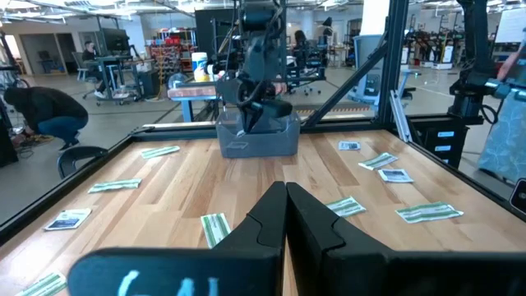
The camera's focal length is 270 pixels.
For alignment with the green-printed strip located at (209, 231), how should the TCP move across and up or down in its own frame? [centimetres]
You'd move 9cm left and 18cm down.
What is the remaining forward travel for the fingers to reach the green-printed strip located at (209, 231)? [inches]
I'd say 9in.
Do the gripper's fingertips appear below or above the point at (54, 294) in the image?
In the image, the gripper's fingertips are above the point at (54, 294).
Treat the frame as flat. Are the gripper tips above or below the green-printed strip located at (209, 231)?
In the frame, the gripper tips are above the green-printed strip located at (209, 231).
